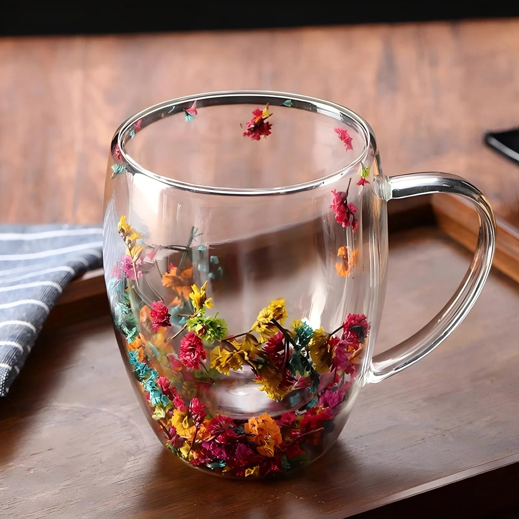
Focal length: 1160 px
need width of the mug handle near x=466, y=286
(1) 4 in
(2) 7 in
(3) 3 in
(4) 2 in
4
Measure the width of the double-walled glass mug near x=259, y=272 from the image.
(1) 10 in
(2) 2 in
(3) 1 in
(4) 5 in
4
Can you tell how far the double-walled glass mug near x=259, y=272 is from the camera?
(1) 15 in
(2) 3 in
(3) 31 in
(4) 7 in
1
